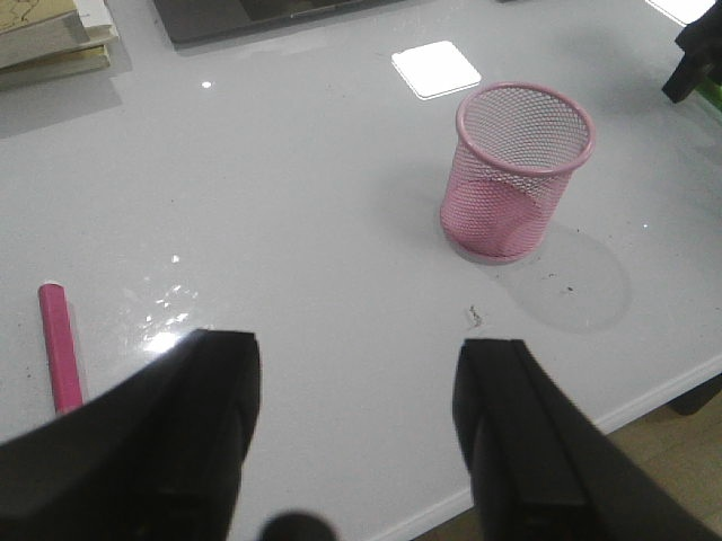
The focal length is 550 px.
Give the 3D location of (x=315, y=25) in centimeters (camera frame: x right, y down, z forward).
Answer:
(-4.9, -23.3, 58.9)

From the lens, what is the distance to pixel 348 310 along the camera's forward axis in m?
0.384

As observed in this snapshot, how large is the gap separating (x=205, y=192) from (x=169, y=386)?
373mm

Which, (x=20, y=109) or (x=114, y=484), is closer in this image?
(x=114, y=484)

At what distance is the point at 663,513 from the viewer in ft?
0.225

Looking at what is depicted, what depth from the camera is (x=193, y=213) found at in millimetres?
431

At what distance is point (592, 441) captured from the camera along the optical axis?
8.2 centimetres

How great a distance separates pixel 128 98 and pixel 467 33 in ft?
1.140

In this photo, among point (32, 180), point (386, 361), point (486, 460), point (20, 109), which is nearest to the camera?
point (486, 460)

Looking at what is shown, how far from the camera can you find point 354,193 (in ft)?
1.473

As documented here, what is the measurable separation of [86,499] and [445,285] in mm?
344

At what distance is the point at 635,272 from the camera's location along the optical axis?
1.351 feet

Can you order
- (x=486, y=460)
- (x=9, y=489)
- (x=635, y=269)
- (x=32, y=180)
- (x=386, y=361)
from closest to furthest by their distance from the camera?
1. (x=9, y=489)
2. (x=486, y=460)
3. (x=386, y=361)
4. (x=635, y=269)
5. (x=32, y=180)

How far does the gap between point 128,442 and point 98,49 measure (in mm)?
540

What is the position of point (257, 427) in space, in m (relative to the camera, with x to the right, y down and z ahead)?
(-0.062, 0.109, 0.333)

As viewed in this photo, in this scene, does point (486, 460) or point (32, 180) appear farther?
point (32, 180)

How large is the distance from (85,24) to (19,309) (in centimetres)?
28.0

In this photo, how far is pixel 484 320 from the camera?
0.382 m

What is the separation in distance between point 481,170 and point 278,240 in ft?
0.525

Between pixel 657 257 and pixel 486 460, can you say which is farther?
pixel 657 257

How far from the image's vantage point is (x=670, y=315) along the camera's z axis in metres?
0.390

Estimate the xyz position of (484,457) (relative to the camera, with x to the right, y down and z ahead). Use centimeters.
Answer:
(2.0, 3.5, 9.1)

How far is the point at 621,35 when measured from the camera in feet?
1.956
